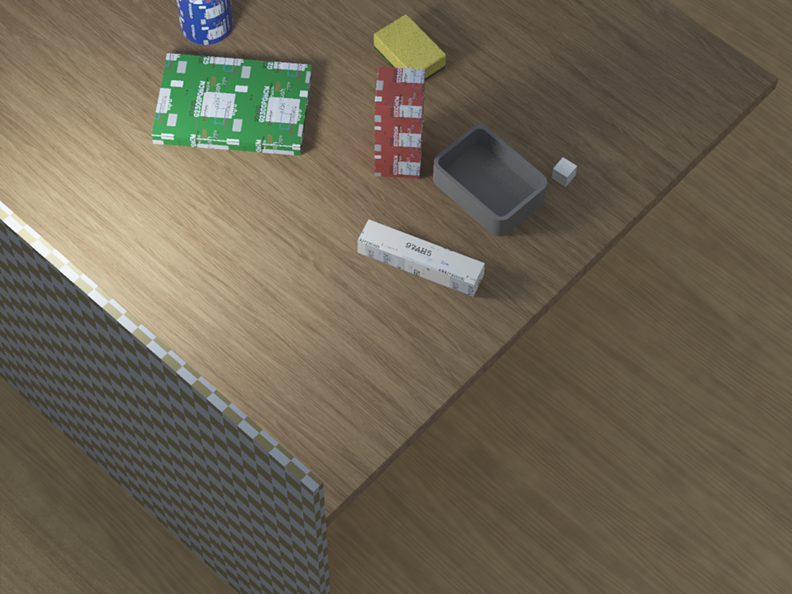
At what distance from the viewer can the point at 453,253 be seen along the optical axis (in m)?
2.959

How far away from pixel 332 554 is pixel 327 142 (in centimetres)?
77.5

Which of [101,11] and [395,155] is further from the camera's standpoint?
[101,11]

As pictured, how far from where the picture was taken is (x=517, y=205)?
2990 mm

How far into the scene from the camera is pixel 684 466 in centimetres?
349.5

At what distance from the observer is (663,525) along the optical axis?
3437mm

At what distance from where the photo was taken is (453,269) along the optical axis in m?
2.944

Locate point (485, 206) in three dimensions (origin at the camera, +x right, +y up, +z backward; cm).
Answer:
(14.1, 14.2, -298.8)

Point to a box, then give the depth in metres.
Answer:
(399,121), 2.935 metres

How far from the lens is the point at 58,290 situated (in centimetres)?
286.7

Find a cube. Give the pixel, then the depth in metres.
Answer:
(564, 172), 3.048 metres

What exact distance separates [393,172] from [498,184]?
6.75 inches

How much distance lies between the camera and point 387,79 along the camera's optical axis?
2.930 meters

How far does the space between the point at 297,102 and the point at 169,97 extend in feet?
0.691

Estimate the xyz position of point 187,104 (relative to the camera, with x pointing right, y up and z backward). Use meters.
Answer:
(-0.342, 0.317, -3.112)

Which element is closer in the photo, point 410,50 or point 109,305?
point 109,305

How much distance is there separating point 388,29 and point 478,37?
0.516 ft

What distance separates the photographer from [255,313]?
9.664 ft
